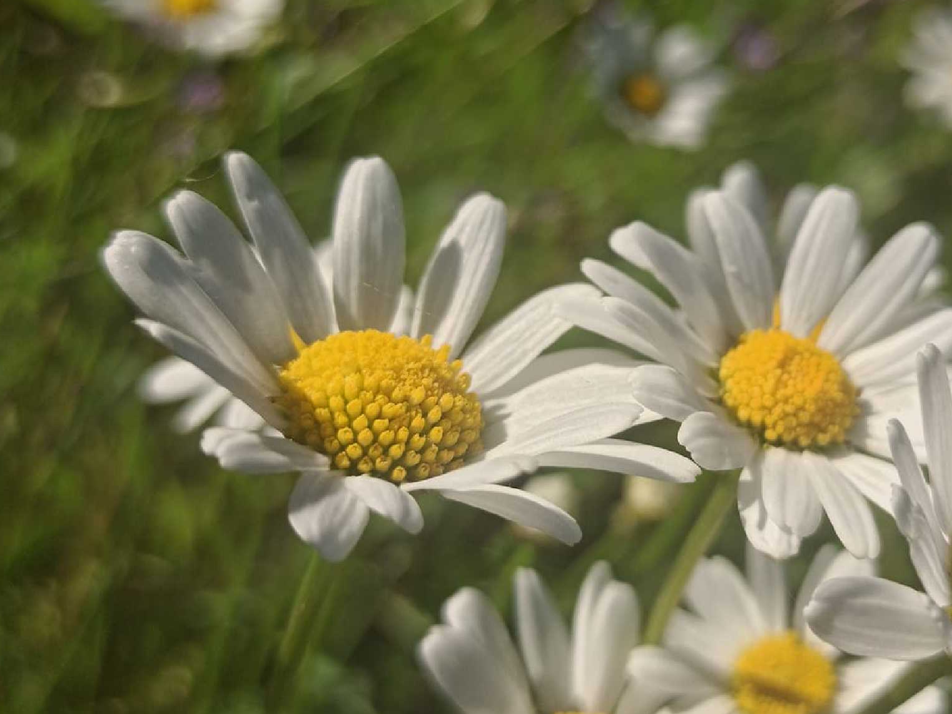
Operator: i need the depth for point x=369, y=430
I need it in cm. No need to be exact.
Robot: 11
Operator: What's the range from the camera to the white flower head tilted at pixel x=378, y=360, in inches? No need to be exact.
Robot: 4
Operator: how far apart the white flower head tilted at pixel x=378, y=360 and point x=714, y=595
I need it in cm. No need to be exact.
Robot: 4
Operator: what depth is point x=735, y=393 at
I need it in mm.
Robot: 120
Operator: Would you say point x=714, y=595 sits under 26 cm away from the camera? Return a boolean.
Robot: True
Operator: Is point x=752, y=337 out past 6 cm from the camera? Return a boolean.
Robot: True
